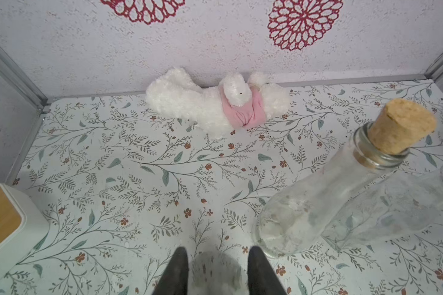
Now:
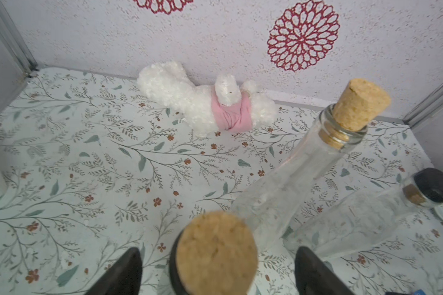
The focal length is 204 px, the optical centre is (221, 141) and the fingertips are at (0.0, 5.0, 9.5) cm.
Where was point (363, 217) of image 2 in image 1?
[401, 201]
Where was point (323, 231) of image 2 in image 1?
[356, 212]
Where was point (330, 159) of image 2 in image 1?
[366, 178]
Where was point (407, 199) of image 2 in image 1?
out of view
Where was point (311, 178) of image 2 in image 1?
[346, 190]
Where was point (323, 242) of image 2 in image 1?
[357, 223]
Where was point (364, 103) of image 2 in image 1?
[407, 132]
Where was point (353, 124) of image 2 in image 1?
[394, 149]
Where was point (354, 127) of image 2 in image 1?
[396, 151]
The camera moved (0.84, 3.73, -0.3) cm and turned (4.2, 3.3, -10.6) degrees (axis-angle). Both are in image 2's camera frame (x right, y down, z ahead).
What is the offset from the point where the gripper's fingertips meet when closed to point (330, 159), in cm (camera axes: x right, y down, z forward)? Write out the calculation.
Match in image 1: (366, 178)
Lens distortion: small
Without the rotation = (366, 178) rotated by (-4.2, -3.3, 10.6) degrees = (341, 217)
Shift in y = 217 − 159 = 58 px
Pixels from centre = 217 − 141 = 76 px
Depth = (focal length × move down − pixels from centre × move ahead) / shift = (204 × 3.73 − 76 × (-0.3)) / 58 = (760.92 − (-22.8)) / 58 = 783.72 / 58 = 13.5 cm
Right of the camera = (x − centre x) × depth / focal length = (330 − 221) × 13.5 / 204 = 7.2 cm
Down from the camera = (y − centre y) × depth / focal length = (159 − 141) × 13.5 / 204 = 1.2 cm
Offset = (right, down, depth) − fingertips = (7.2, 1.2, 13.5) − (0.0, 5.0, 9.5) = (7.2, -3.8, 4.0) cm
Between the fingers? no
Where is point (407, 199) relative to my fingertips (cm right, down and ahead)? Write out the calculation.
Match in image 1: out of view, so can't triangulate
Depth by eye ≈ 19.8 cm
Right of the camera ≈ 18.2 cm
Down from the camera ≈ 5.3 cm
Offset = (right, down, depth) − fingertips = (18.2, 5.3, 19.8) − (0.0, 5.0, 9.5) = (18.2, 0.3, 10.3) cm
Between the fingers? no
